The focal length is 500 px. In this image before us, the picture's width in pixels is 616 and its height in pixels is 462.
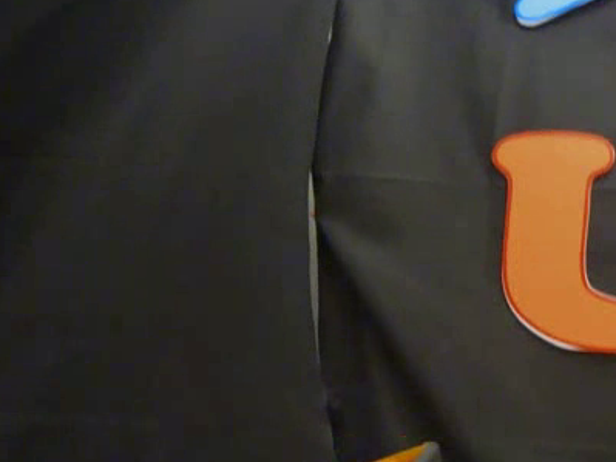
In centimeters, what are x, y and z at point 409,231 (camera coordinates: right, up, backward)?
(14.0, 0.0, -66.0)

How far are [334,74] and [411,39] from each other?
0.13m

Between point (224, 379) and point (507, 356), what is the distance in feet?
1.27

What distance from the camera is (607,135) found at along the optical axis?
1.653 feet

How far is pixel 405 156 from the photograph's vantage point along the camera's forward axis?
0.67m

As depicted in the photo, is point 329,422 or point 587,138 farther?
point 329,422

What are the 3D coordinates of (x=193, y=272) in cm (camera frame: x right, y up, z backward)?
(-15.7, -5.8, -64.1)

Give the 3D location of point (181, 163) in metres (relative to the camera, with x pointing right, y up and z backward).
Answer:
(-0.175, 0.094, -0.630)

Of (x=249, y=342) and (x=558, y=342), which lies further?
(x=249, y=342)

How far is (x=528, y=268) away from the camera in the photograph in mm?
557

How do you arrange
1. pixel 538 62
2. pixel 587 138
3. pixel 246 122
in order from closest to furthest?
pixel 587 138 → pixel 538 62 → pixel 246 122

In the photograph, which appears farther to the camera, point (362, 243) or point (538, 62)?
point (362, 243)

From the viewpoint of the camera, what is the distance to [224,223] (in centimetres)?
66.1

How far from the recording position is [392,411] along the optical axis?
69.6 cm

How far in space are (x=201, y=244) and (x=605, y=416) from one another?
56.4 centimetres

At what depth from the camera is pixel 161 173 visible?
618 millimetres

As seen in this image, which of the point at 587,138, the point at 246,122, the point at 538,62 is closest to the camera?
the point at 587,138

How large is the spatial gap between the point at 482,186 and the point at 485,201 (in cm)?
2.4

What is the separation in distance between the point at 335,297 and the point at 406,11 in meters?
0.50

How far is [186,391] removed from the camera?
62.8 cm

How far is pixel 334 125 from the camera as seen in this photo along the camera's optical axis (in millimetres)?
729

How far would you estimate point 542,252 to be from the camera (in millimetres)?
546

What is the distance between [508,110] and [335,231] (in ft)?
1.02
